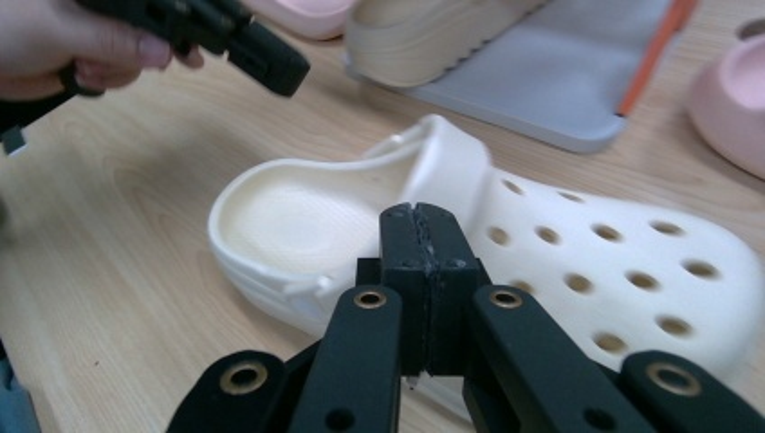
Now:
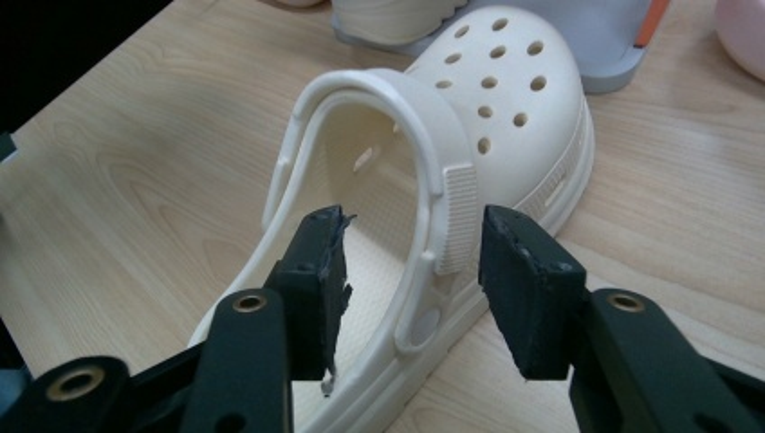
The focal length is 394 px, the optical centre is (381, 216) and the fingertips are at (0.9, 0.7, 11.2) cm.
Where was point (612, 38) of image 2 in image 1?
[597, 105]
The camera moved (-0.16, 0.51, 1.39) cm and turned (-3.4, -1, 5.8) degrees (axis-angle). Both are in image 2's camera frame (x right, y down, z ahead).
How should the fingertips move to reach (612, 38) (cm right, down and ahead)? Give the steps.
In image 1: (597, 105)
Lens distortion: small, but the shift is too small to rely on once the turn is undone
Depth by eye ≈ 24.5 cm
Right of the camera ≈ 14.5 cm
Down from the camera ≈ -11.2 cm
From the fingertips = (right, down, depth) - fingertips = (14.5, -11.2, 24.5) - (0.9, 0.7, 11.2) = (13.6, -11.9, 13.3) cm
Would closing now pinch that exact spot? no
